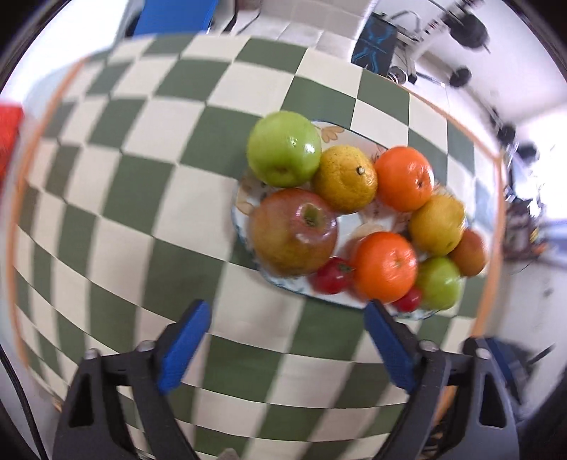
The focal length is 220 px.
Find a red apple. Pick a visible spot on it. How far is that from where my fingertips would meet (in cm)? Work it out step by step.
Where the fingertips would meet: pixel (285, 297), depth: about 13.1 cm
Red apple: pixel (294, 227), depth: about 14.8 cm
Forward = object depth - fingertip depth = 14.8 - 13.1 = 1.7 cm
Right of the fingertips: about 0.6 cm
Down from the fingertips: about -4.4 cm
Distance = sqrt(forward^2 + right^2 + down^2) = sqrt(1.7^2 + 0.6^2 + (-4.4)^2) = 4.8 cm
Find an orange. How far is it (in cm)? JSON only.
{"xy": [404, 173], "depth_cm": 16.8}
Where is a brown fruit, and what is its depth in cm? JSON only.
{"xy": [469, 254], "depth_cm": 17.9}
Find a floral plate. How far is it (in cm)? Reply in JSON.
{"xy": [376, 218], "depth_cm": 22.1}
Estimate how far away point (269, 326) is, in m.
0.211
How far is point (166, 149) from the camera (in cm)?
19.7
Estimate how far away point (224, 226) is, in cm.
20.6
